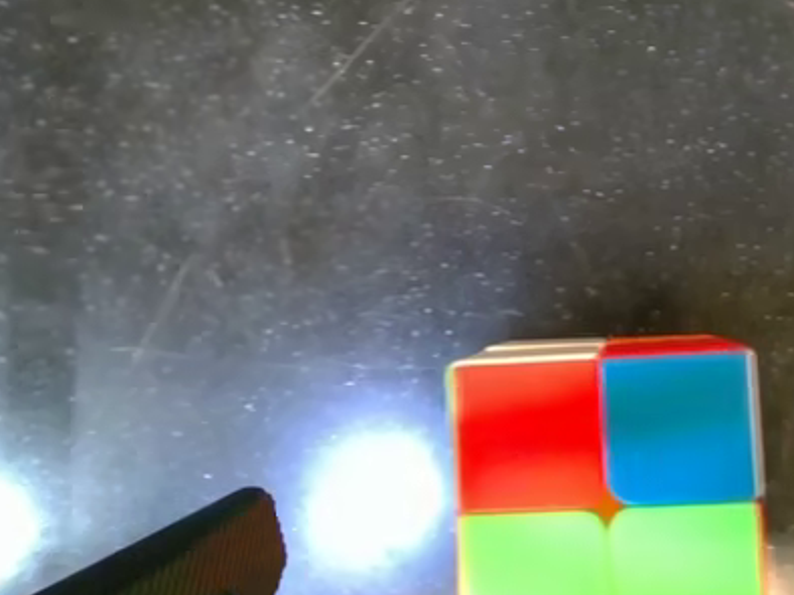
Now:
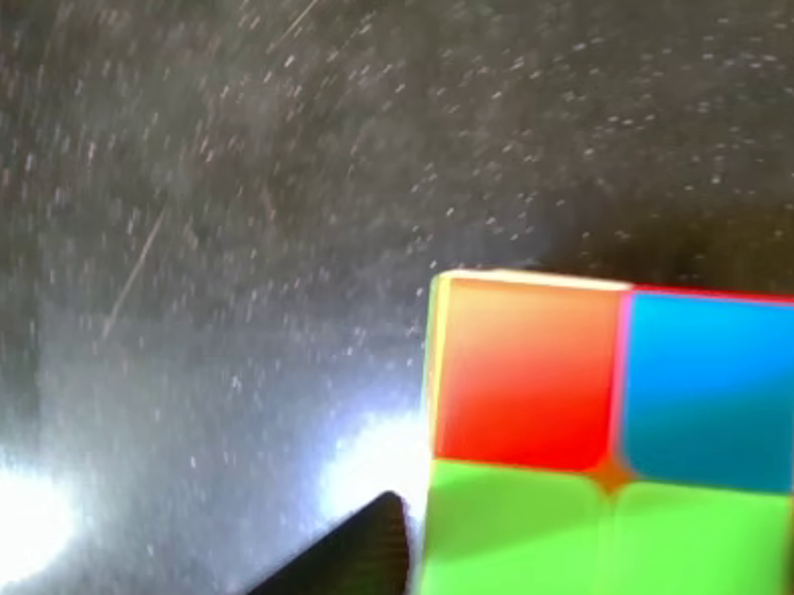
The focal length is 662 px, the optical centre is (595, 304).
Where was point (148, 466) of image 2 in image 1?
[167, 479]
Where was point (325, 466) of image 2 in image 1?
[326, 484]
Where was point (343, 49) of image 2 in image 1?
[356, 121]
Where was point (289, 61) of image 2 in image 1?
[308, 129]
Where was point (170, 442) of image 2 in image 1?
[188, 458]
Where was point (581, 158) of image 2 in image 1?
[558, 223]
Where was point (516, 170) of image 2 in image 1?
[503, 232]
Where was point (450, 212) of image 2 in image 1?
[444, 266]
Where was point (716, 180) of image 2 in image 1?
[674, 247]
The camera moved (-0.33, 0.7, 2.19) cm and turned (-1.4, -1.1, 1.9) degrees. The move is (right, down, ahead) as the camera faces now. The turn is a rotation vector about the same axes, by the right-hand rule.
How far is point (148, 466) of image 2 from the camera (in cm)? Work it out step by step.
Same point in image 1: (167, 479)
Lens distortion: small
Corrected for the turn = (167, 479) rotated by (1.4, 1.1, -1.9) degrees = (193, 473)
Shift in x = 193 − 148 = 45 px
Pixels from centre = 193 − 595 = -402 px
Depth = (focal length × move right − pixels from centre × move ahead) / shift = (662 × (-0.33) − (-402) × 2.19) / 45 = (-218.46 − (-880.38)) / 45 = 661.92 / 45 = 14.7 cm
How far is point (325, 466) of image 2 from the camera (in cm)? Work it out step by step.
Same point in image 1: (326, 484)
Lens distortion: small
Corrected for the turn = (326, 484) rotated by (1.4, 1.1, -1.9) degrees = (348, 474)
Shift in x = 348 − 325 = 23 px
Pixels from centre = 348 − 595 = -247 px
Depth = (focal length × move right − pixels from centre × move ahead) / shift = (662 × (-0.33) − (-247) × 2.19) / 23 = (-218.46 − (-540.93)) / 23 = 322.47 / 23 = 14.0 cm
